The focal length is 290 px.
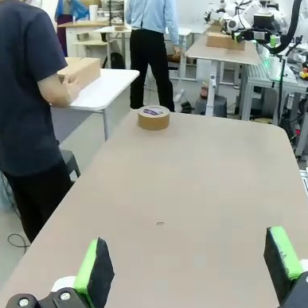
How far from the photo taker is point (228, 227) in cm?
59.0

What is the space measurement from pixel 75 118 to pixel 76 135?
418mm

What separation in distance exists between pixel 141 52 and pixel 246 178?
82.41 inches

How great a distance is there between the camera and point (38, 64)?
79.6 centimetres

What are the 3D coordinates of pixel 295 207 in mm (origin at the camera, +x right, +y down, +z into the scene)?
(347, 131, 640)

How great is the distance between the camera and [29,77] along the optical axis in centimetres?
84.9

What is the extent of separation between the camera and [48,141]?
984 mm

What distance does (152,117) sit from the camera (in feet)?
3.119

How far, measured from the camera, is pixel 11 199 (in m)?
1.838

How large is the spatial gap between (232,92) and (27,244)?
325.5 centimetres

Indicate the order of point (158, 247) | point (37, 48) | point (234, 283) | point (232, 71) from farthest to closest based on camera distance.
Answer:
point (232, 71)
point (37, 48)
point (158, 247)
point (234, 283)

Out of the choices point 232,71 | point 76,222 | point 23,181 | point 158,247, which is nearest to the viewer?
point 158,247

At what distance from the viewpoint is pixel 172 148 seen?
86.5 centimetres

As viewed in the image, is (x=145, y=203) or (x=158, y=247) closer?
(x=158, y=247)

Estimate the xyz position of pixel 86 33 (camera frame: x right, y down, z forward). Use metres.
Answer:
(-1.041, -1.836, 4.047)

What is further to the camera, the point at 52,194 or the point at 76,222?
the point at 52,194

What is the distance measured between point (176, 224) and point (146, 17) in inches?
86.40

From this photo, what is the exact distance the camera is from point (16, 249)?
1567 millimetres

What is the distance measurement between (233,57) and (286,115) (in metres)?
1.042

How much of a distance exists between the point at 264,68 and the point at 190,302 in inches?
91.26

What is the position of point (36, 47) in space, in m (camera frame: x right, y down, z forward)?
(-0.355, -0.319, 0.776)

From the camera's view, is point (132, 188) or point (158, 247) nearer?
point (158, 247)

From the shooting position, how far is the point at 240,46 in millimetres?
2397
